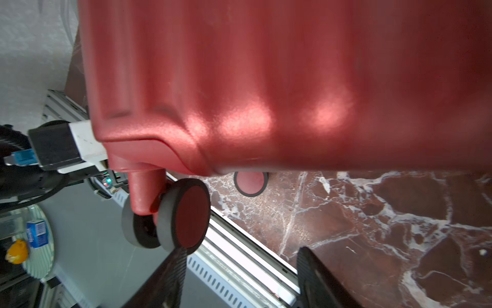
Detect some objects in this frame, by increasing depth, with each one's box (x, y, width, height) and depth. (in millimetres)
blue box: [26, 219, 22, 29], 535 mm
white plate: [12, 205, 42, 74], 574 mm

